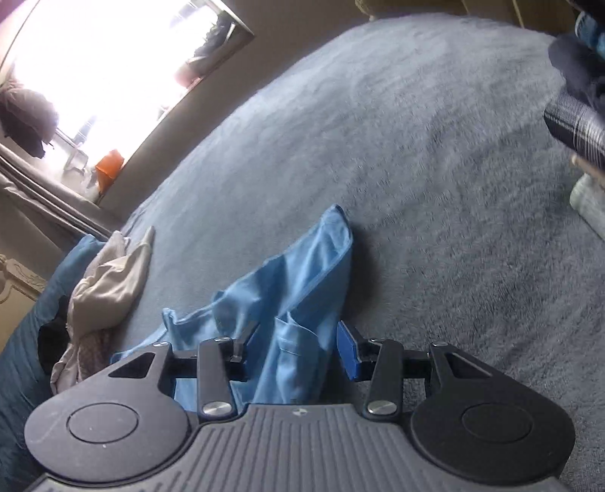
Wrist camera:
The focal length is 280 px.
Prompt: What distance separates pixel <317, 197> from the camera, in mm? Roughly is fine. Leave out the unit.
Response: 287

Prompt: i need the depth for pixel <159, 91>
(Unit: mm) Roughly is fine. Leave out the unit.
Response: 1709

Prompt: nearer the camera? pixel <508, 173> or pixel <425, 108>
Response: pixel <508, 173>

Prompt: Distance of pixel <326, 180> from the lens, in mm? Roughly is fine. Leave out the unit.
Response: 293

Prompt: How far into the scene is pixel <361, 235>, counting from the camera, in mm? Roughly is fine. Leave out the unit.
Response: 228

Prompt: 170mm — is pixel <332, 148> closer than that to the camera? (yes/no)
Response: no

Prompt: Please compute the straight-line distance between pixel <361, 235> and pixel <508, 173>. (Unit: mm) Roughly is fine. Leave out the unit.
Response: 133

